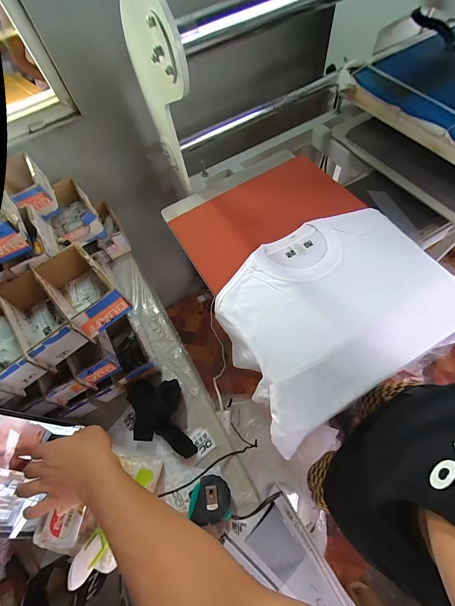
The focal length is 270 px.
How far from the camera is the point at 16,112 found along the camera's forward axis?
79.5 centimetres

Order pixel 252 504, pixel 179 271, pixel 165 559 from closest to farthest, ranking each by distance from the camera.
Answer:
pixel 165 559 < pixel 252 504 < pixel 179 271

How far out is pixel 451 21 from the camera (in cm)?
67.1

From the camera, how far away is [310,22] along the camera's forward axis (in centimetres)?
52.2

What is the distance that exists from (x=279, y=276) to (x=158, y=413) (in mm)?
371

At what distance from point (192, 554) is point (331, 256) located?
509mm

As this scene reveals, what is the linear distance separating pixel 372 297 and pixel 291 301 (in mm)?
157

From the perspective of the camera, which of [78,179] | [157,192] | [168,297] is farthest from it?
[168,297]

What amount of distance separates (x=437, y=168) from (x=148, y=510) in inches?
31.07

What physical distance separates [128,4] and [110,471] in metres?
0.712

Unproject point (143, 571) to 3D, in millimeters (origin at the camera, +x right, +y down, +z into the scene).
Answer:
(-75, 242, 239)

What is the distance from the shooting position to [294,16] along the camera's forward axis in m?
0.469

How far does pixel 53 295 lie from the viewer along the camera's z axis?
46.6cm

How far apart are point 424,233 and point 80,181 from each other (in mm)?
969

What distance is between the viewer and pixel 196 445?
0.532 meters

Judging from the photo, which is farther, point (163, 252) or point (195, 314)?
point (195, 314)

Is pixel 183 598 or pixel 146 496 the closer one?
pixel 183 598

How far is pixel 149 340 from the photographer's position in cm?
64.3

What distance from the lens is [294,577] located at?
1.396 ft

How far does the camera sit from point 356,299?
1.689 ft

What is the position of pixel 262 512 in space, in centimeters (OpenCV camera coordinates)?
(6.3, 37.9, 48.0)

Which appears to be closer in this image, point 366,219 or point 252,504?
point 252,504

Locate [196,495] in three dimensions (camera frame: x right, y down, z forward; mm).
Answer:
(-54, 332, 459)
